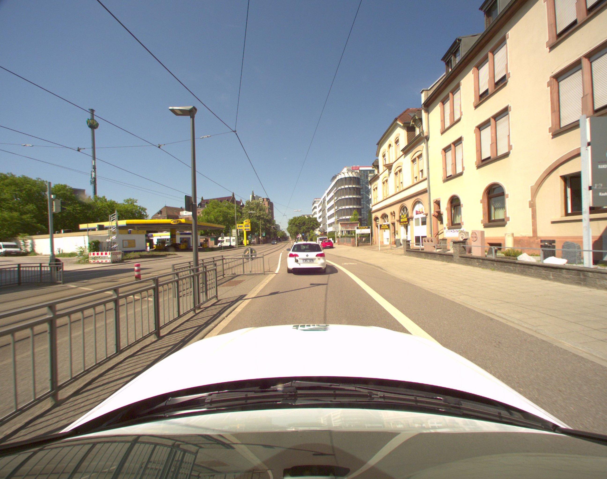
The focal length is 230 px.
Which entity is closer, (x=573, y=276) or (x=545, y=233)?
(x=573, y=276)

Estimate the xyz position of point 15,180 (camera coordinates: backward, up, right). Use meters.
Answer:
(-53.86, 13.50, -69.29)

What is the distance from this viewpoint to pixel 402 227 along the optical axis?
23.3 m

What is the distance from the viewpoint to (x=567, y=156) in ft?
20.8

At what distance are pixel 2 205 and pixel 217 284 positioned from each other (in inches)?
2972

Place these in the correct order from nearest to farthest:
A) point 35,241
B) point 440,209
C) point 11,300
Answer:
1. point 11,300
2. point 440,209
3. point 35,241

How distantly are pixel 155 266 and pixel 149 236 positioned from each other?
6121cm

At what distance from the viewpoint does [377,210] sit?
30739 millimetres

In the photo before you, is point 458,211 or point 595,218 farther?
point 458,211

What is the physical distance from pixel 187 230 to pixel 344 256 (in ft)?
163

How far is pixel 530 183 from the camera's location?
9839mm

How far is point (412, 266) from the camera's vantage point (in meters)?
10.9

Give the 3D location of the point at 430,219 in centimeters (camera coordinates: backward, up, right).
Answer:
(-1796, 145, 968)

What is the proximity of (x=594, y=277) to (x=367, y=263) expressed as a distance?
28.9 feet

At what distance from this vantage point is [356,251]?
76.2 ft

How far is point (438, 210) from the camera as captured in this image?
54.7 ft

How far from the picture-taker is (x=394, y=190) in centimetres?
2502

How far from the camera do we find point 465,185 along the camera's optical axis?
13.7 m

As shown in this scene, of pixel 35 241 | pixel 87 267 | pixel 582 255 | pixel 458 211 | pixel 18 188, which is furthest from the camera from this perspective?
pixel 18 188

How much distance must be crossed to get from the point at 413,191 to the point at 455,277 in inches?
563

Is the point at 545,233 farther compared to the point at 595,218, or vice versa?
the point at 545,233

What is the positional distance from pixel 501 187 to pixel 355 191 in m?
59.4

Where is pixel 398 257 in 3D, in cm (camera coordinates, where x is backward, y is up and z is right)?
(-1468, -124, 586)
